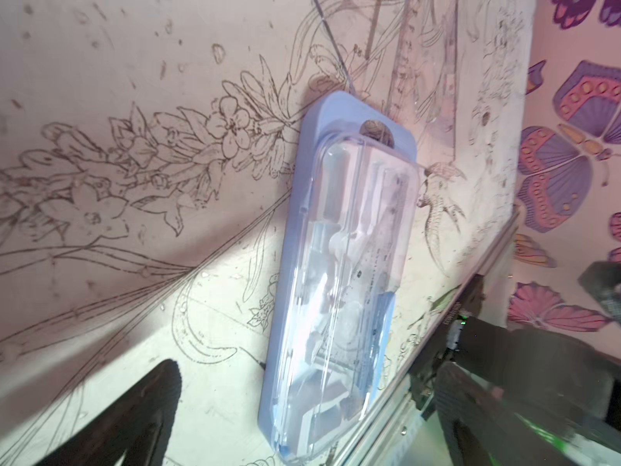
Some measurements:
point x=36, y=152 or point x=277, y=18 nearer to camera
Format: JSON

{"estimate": "point x=36, y=152"}

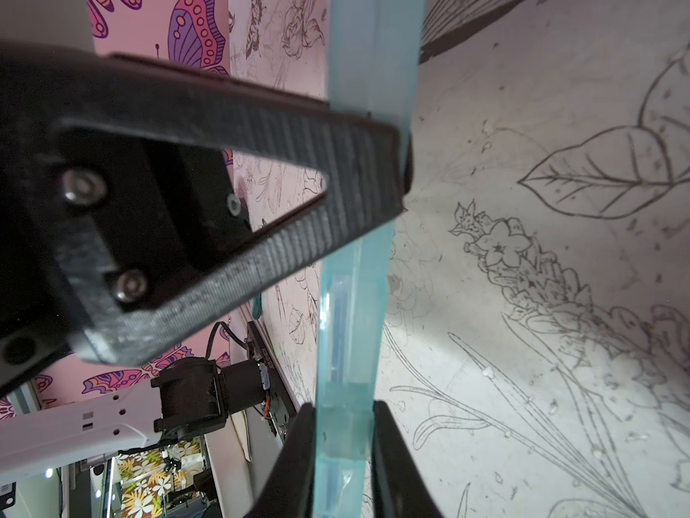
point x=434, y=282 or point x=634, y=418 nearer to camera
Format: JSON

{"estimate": "point x=634, y=418"}

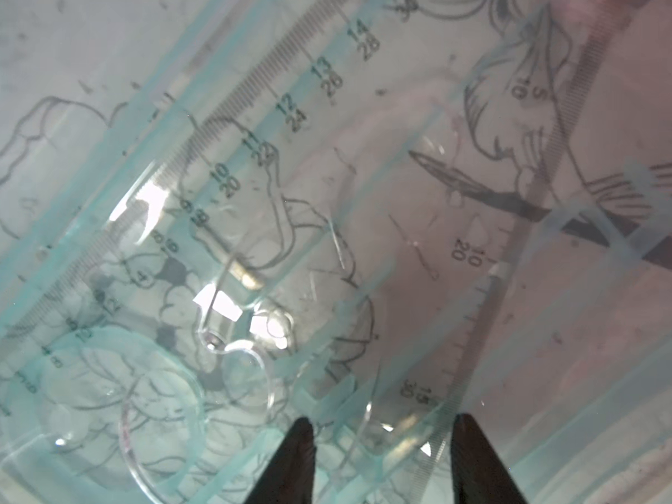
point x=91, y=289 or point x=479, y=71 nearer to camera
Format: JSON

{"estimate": "point x=479, y=71"}

